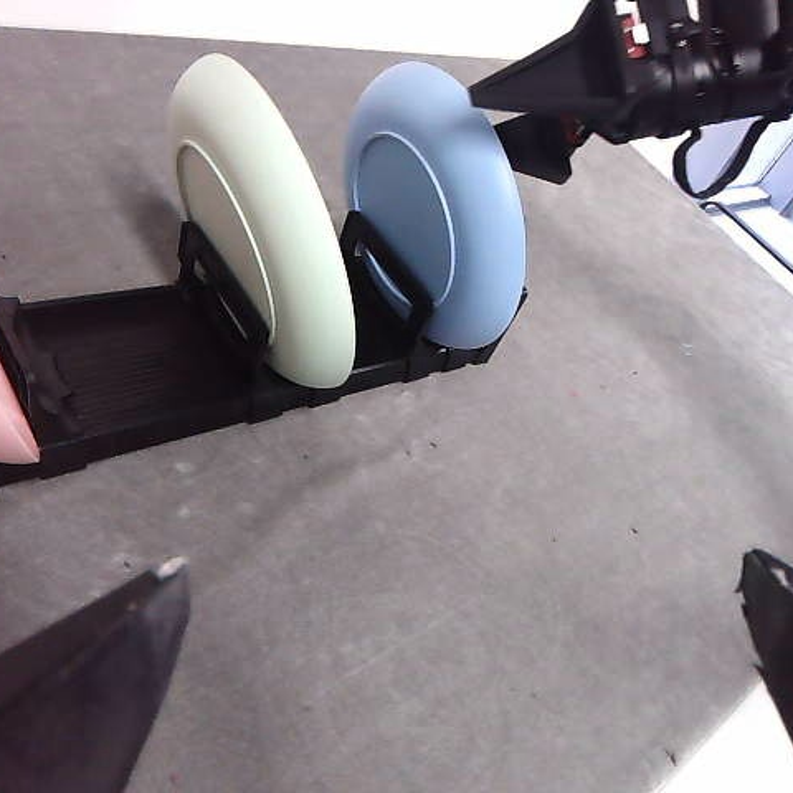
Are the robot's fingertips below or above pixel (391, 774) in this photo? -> above
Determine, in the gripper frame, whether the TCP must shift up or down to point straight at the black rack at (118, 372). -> down
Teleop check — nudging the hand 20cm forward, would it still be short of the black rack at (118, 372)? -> yes
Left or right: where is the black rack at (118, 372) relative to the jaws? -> left
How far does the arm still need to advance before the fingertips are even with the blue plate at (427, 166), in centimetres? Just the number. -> 37.1
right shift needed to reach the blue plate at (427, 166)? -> no
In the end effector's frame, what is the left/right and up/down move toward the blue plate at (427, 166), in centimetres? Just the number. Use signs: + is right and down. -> -2.5, -4.3
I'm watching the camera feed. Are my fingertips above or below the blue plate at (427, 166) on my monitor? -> below
